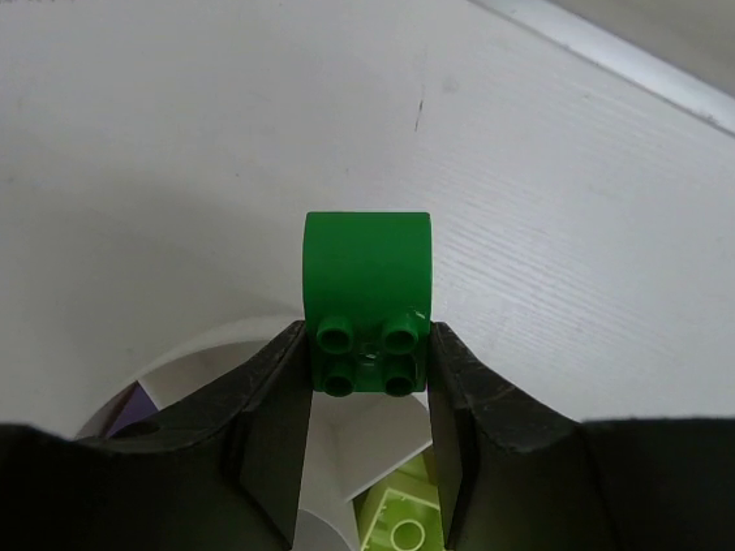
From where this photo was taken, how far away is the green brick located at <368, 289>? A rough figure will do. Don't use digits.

thirteen centimetres

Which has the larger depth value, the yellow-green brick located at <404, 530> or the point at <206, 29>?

the point at <206, 29>

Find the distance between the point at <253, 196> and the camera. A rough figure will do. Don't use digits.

twenty-six centimetres

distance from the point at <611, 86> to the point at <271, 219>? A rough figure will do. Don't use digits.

twenty centimetres

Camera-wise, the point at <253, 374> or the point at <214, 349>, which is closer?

the point at <253, 374>

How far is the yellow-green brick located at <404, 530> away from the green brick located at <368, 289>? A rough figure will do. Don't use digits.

eleven centimetres

